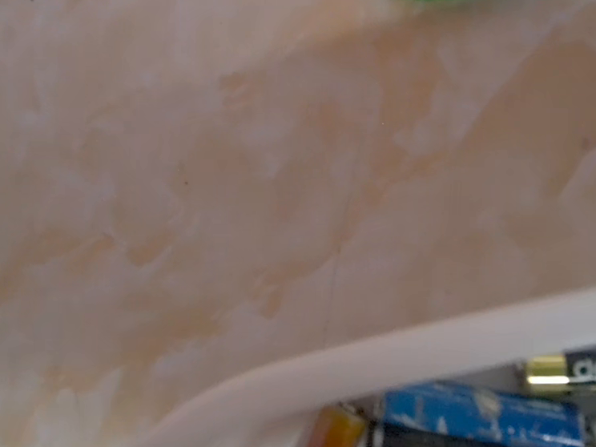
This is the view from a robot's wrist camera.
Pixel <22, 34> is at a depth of 0.153 m.
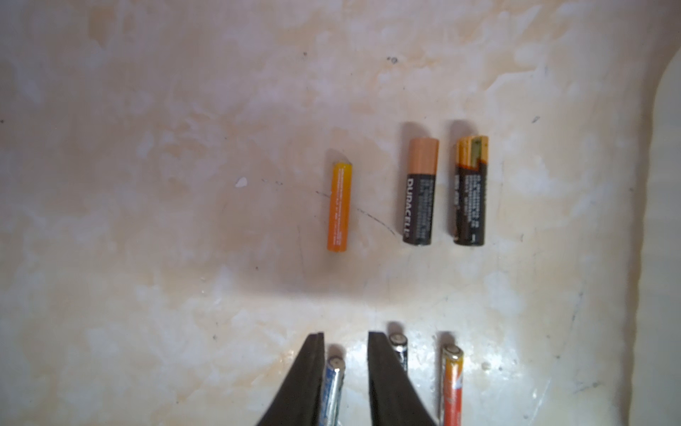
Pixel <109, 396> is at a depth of 0.144 m.
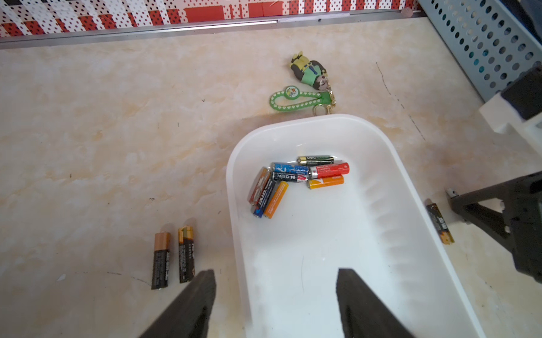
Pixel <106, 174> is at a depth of 0.243 m.
